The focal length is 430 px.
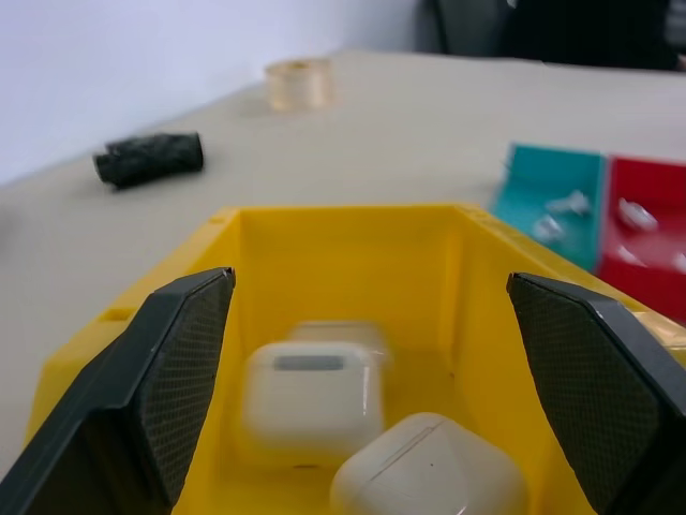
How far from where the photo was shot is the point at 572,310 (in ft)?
0.246

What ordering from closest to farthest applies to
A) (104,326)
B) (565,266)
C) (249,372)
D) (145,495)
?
(145,495) → (104,326) → (565,266) → (249,372)

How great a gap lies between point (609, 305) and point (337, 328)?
6.25 inches

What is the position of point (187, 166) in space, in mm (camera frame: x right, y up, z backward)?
(-167, 101, -454)

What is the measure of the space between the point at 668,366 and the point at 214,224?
16.3cm

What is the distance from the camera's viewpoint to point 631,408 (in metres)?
0.060

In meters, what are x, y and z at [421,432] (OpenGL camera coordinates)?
(0.029, -0.064, -0.156)

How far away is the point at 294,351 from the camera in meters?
0.187

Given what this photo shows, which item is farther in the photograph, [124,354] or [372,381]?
[372,381]

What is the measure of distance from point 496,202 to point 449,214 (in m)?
0.172

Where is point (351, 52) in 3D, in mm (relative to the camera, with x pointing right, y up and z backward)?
(19, 436, -879)

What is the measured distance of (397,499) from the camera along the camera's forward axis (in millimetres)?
134

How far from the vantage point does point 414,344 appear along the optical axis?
0.753ft

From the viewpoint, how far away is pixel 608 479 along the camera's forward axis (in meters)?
0.064

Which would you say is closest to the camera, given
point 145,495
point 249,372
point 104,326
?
point 145,495

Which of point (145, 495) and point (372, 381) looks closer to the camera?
point (145, 495)

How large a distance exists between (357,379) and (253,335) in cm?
7.1

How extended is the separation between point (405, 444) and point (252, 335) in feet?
0.339

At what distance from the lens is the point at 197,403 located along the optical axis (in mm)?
76

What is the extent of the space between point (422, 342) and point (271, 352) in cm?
8.5

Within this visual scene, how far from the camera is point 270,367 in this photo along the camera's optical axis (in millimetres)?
183

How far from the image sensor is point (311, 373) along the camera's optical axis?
179mm

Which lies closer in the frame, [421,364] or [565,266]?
[565,266]
